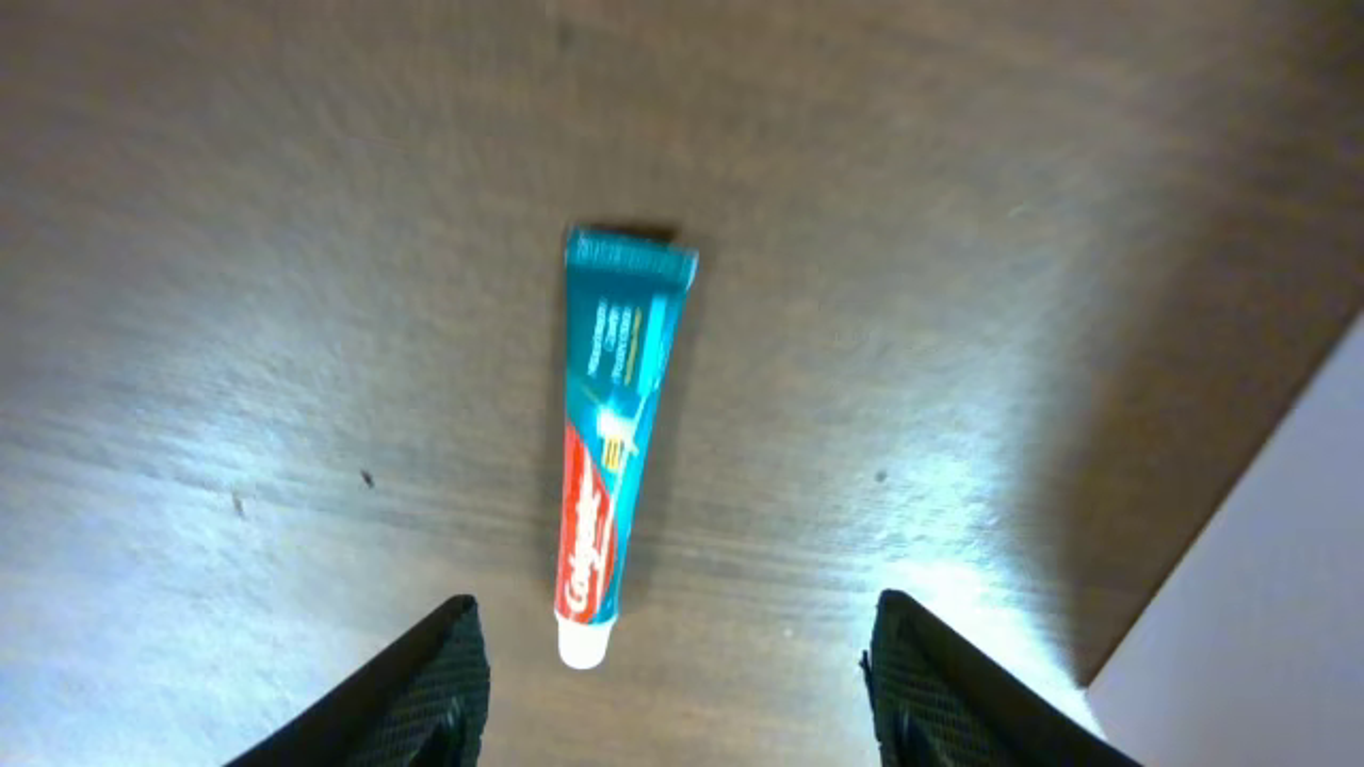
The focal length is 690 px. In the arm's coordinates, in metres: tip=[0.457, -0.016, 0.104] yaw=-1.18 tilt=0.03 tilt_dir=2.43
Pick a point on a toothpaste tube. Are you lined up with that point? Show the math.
Toothpaste tube: at (631, 273)
Spot straight below the gripper: (692, 324)
Offset right in the picture: about -0.017 m
Offset up in the picture: about 0.017 m
Picture right, in the arm's axes = (cos(yaw), sin(yaw)) = (cos(-1.18), sin(-1.18)) = (0.381, -0.925)
Picture up, in the arm's axes = (-sin(yaw), cos(yaw)) = (0.925, 0.381)
Move = offset right * picture right + offset up * picture up = -0.017 * (0.381, -0.925) + 0.017 * (0.925, 0.381) = (0.009, 0.022) m
Goal = tip + move = (0.457, -0.016) + (0.009, 0.022) = (0.466, 0.006) m
Distance to move = sqrt(0.009^2 + 0.022^2) = 0.024 m
Lined up (within 0.02 m)? 0.024 >= 0.02, so no
